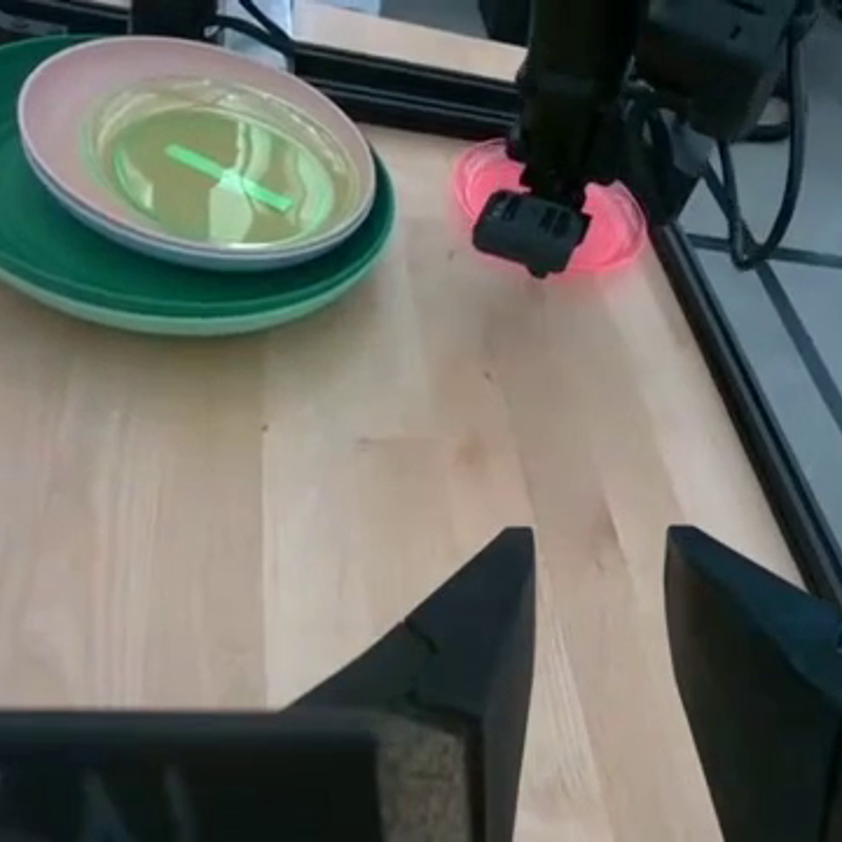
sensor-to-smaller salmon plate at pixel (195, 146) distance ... 45.4 cm.
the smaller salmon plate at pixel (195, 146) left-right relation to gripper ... Left.
